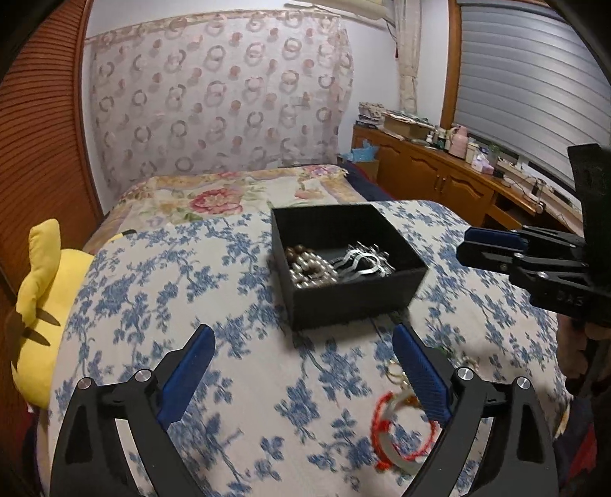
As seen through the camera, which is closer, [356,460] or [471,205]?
[356,460]

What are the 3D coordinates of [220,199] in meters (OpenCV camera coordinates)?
(-0.401, -0.238, 1.057)

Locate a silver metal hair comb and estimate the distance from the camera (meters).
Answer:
(362, 261), 0.251 meters

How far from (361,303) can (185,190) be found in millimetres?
1215

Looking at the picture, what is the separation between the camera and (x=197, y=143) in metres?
1.70

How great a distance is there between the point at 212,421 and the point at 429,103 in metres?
2.38

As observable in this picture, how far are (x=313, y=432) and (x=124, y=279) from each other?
0.27m

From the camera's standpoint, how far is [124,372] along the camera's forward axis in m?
0.14

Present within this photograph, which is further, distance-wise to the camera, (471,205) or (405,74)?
(405,74)

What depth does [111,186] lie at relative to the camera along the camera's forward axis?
1.54 meters

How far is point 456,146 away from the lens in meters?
1.34

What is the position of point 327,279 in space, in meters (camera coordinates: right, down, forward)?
(0.021, 0.029, 0.227)

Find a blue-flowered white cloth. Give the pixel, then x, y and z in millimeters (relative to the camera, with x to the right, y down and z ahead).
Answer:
(159, 276), at (-174, 31, 242)

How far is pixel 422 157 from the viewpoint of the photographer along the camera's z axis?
4.740 feet

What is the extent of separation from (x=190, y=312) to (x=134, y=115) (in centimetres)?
204.9

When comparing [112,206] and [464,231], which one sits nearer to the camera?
[464,231]

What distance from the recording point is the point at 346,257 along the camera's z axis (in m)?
0.26

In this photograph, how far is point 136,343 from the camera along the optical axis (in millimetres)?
167

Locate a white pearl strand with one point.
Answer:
[311,270]

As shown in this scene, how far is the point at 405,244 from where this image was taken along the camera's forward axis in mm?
227
